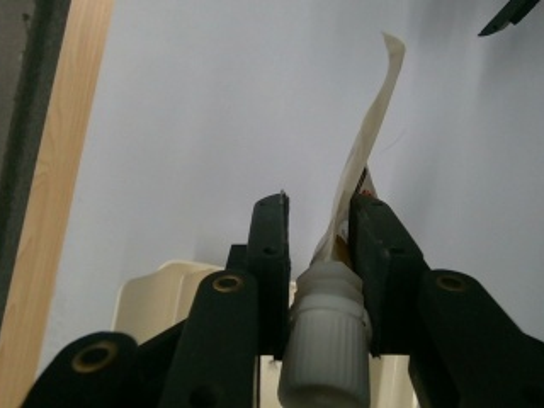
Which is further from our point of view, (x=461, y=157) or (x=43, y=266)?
(x=43, y=266)

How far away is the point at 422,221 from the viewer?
0.316 m

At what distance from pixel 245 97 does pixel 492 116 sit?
0.740 ft

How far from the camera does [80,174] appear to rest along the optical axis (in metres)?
0.423

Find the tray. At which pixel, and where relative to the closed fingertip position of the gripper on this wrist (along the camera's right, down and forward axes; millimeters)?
[152,300], offset (-115, 75, 204)

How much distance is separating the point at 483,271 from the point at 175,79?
35.0 centimetres

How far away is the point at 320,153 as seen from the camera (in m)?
0.346

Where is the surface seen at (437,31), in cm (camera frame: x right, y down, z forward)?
(14.8, -15.4, 32.5)

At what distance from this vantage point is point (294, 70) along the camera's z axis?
0.360 meters

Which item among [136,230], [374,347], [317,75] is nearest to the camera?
[374,347]

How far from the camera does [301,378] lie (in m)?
0.072

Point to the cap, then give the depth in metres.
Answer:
(327, 334), 0.077 metres

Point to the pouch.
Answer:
(362,141)

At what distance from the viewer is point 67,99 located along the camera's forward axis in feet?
1.502

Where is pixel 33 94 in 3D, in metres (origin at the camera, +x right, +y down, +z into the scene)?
(-0.806, -0.371, 1.257)

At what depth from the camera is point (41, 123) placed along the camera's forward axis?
1.238 metres

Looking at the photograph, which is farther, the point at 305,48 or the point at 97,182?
the point at 97,182

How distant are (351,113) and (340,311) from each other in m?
0.287

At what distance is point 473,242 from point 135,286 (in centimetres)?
28.1

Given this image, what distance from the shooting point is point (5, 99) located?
128.2 centimetres
